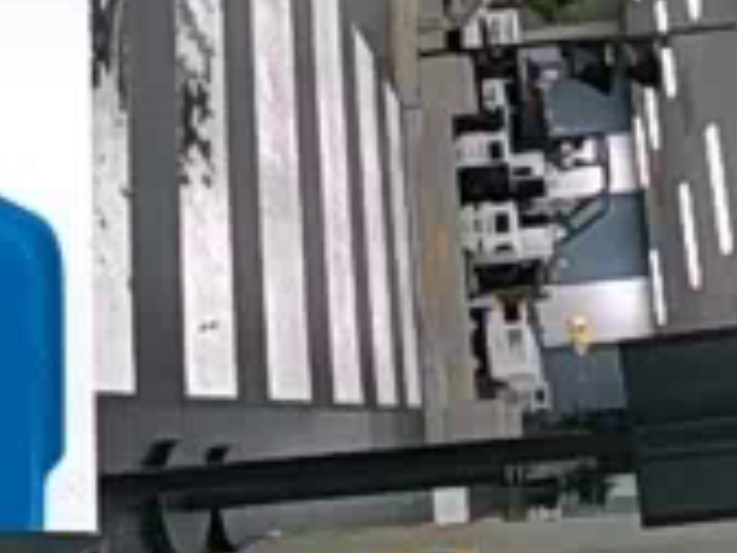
**what is distance of point <726, 397> to the camera
a) 2.56 m
b) 0.65 m
c) 1.62 m
d) 1.03 m**
c

**Please give distance of point <454, 335> from point <726, 397>.
a) 5.85 m
b) 12.78 m
c) 27.89 m**
a

**Need the farther of point <63, 32> and point <146, 6> from the camera.
a) point <146, 6>
b) point <63, 32>**
a

**Point <454, 335> closer than point <6, 116>?
a) Yes
b) No**
b

